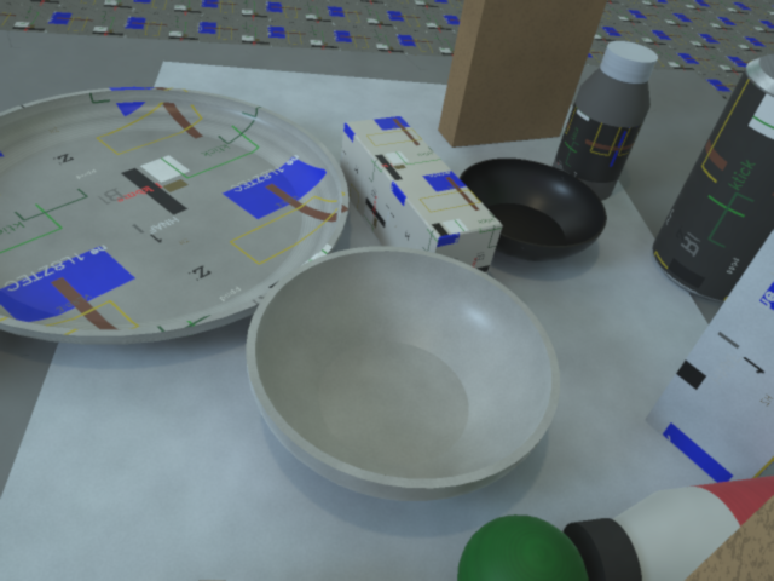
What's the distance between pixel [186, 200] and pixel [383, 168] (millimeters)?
115
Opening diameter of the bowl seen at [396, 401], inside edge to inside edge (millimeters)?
120
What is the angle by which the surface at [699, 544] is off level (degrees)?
25
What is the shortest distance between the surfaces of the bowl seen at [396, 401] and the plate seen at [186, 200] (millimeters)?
8
